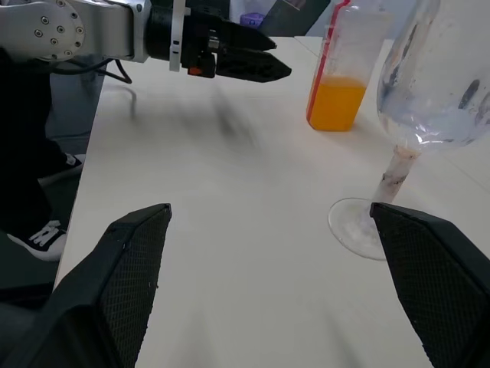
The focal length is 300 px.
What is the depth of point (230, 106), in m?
0.414
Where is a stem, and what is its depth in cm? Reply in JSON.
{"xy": [403, 159], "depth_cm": 19.2}
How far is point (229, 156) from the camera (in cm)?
32.7
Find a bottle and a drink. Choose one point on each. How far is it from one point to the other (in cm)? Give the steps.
Bottle: at (357, 27), depth ≈ 30.2 cm
Drink: at (338, 101), depth ≈ 35.7 cm
Difference in the image plane ≈ 6.1 cm
Depth difference = 35.7 - 30.2 = 5.5 cm
Straight-line distance = sqrt(difference in the image plane^2 + depth difference^2) = sqrt(6.1^2 + 5.5^2) = 8.2 cm
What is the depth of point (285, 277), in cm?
22.1
